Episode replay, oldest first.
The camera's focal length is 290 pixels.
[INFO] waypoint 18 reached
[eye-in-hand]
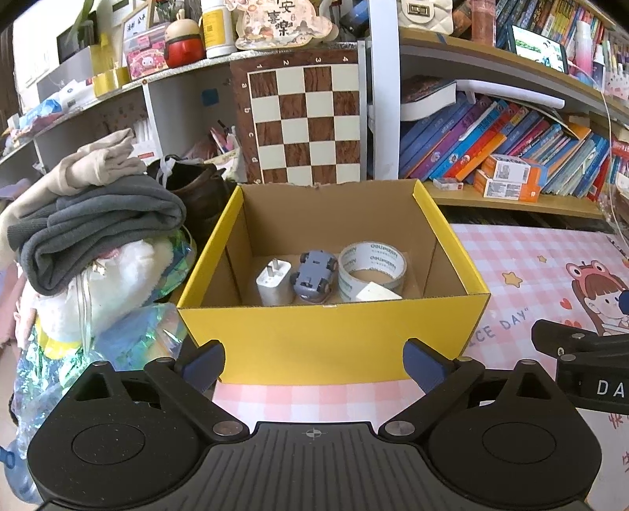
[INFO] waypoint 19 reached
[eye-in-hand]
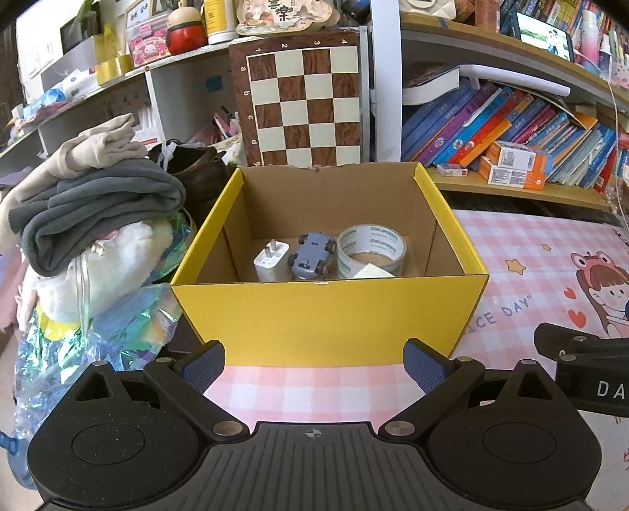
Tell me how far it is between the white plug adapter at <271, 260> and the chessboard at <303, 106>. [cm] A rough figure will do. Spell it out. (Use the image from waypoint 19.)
Eighteen centimetres
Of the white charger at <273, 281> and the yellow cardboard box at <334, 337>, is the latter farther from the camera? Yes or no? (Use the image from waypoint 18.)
No
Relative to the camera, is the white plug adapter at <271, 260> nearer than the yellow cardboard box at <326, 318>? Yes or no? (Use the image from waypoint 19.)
No
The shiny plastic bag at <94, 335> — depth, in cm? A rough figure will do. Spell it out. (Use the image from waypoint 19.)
Twenty-five centimetres
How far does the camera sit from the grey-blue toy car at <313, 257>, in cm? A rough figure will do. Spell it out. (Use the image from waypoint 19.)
Thirty-three centimetres
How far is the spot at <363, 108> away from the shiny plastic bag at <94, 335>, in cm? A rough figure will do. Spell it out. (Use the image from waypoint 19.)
Fifty-two centimetres
